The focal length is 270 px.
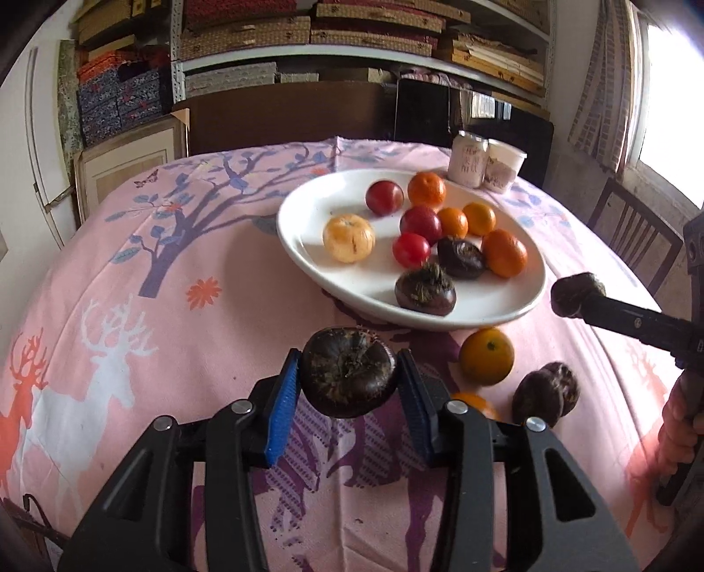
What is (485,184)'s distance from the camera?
1.360ft

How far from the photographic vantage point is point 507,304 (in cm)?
19.1

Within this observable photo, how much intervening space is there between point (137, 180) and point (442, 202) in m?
0.57

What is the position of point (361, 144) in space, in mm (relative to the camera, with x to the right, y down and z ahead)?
(27, -313, 523)

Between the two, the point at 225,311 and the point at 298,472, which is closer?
the point at 298,472

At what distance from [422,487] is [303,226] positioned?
226mm

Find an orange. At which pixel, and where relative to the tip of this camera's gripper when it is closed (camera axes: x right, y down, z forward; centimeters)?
(485, 355), offset (7.9, 0.3, 0.8)

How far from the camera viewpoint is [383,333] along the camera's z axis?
7.19 inches

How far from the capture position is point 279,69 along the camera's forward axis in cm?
85.0

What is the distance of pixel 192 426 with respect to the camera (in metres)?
0.07

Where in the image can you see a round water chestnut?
[347, 372]

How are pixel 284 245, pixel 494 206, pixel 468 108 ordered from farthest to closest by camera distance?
pixel 468 108 → pixel 494 206 → pixel 284 245

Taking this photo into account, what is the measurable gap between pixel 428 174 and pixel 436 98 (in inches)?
36.49

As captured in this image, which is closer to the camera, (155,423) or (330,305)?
(155,423)

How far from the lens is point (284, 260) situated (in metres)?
0.23

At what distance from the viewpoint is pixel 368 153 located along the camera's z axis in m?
0.48

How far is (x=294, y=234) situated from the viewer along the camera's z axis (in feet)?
0.72

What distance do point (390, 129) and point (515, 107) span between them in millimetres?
720

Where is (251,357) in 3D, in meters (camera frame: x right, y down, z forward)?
(-0.062, 0.043, 0.162)
